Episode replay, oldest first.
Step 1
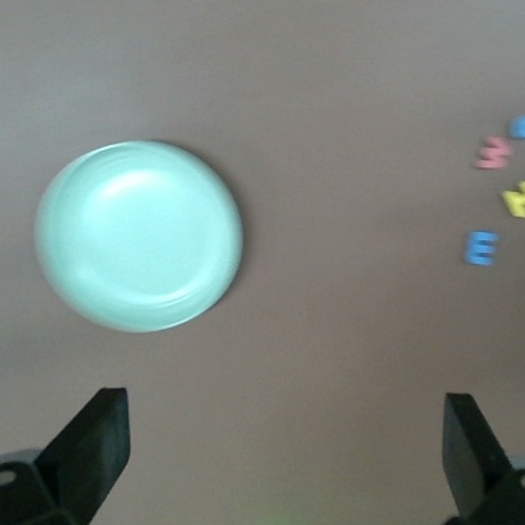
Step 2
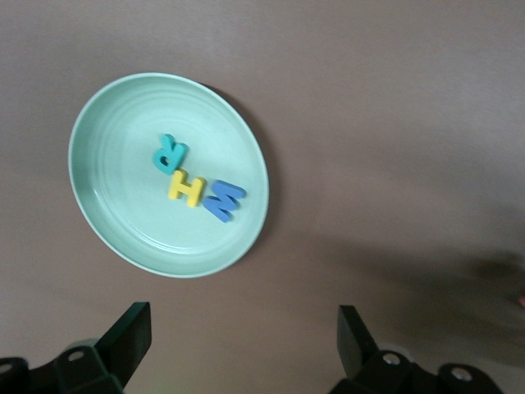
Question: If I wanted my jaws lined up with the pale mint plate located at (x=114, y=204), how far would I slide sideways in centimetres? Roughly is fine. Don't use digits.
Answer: Fifteen centimetres left.

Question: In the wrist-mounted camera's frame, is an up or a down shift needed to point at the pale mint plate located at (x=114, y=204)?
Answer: Up.

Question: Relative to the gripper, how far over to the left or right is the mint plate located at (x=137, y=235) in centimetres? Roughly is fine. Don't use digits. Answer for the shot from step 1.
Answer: Nineteen centimetres left.

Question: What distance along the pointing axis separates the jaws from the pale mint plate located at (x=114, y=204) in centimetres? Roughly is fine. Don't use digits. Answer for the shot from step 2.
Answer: Eighteen centimetres.

